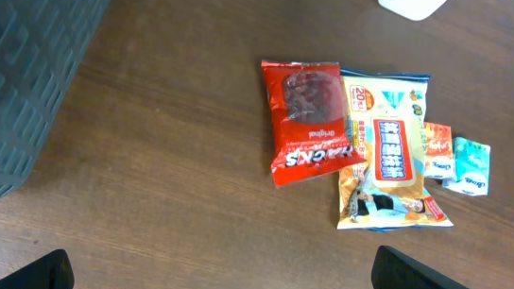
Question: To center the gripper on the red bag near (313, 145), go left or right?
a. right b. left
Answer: a.

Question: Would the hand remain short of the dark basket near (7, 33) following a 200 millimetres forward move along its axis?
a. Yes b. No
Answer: b.

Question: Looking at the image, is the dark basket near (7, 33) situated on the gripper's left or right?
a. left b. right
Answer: a.

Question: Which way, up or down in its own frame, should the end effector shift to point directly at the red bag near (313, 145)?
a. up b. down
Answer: b.

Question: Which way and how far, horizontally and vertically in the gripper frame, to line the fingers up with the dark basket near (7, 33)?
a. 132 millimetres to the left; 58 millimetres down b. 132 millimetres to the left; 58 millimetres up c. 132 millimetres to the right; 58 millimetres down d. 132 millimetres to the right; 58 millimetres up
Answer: b.

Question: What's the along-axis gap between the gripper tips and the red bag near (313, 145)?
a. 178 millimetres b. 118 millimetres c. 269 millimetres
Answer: c.

